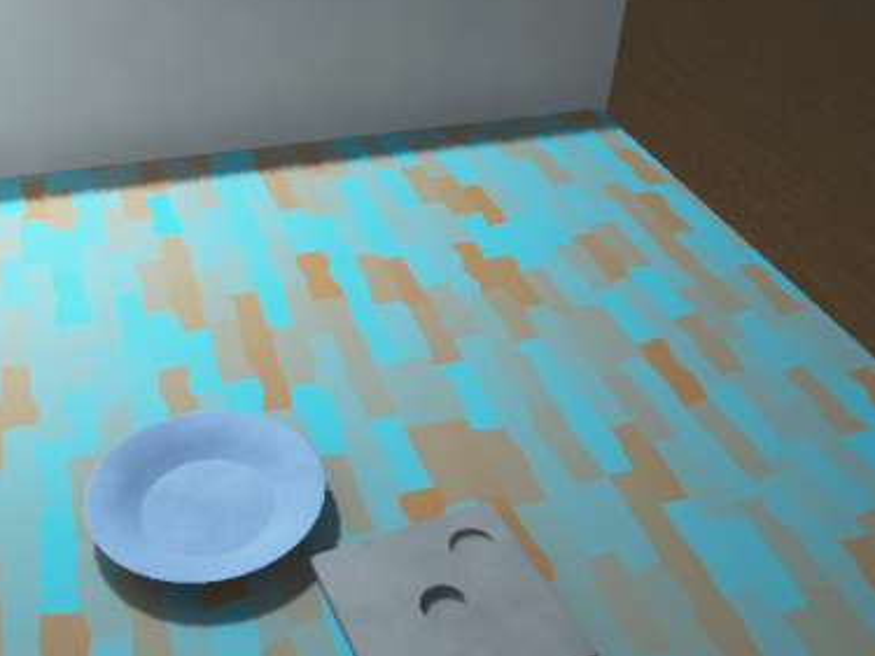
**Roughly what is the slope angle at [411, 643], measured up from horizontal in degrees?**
approx. 0°

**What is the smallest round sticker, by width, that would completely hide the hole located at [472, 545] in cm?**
approx. 3.4 centimetres

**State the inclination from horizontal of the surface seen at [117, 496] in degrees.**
approx. 28°

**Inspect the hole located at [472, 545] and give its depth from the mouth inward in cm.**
approx. 0.5 centimetres

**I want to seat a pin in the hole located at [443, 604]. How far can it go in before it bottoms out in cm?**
approx. 0.8 centimetres

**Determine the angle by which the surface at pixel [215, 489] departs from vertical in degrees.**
approx. 90°

